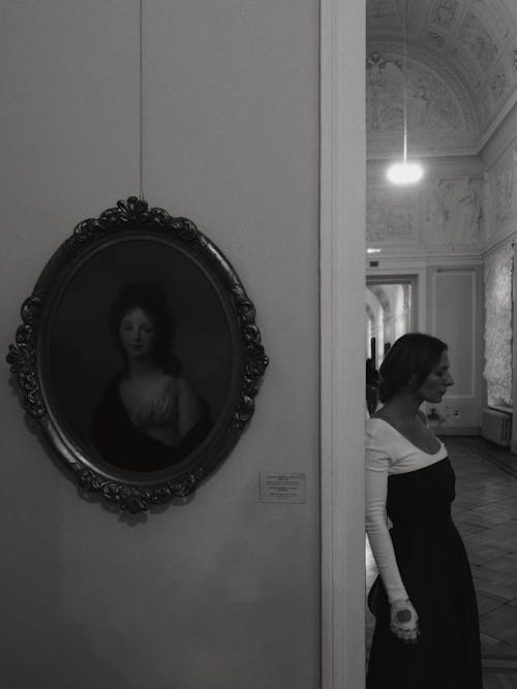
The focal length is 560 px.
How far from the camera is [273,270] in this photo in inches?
85.7

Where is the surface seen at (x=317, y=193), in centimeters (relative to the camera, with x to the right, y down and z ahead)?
(23, -58, 215)

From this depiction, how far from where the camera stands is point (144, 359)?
7.24ft

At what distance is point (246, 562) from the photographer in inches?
86.7

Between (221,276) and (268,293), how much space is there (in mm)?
192

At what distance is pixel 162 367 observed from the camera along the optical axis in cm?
219

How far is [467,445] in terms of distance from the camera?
11742 millimetres

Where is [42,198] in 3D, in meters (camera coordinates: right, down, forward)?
(-0.88, -0.59, 2.30)

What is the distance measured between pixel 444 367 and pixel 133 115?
68.1 inches

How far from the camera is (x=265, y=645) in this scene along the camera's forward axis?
219 cm

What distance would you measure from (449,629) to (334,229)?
179 cm

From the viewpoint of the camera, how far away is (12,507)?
231cm

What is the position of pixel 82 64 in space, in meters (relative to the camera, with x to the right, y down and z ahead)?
(-0.71, -1.13, 2.28)

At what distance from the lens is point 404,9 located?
11.6 m

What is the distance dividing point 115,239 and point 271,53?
0.93m

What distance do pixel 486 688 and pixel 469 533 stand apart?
2.92 meters

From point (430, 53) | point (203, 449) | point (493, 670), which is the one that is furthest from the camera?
point (430, 53)

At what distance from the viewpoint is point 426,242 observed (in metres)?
13.1

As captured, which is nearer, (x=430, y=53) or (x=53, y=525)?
(x=53, y=525)

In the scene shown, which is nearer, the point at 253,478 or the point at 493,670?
the point at 253,478

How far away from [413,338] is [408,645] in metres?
1.34

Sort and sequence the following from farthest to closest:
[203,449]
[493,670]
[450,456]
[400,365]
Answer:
1. [450,456]
2. [493,670]
3. [400,365]
4. [203,449]
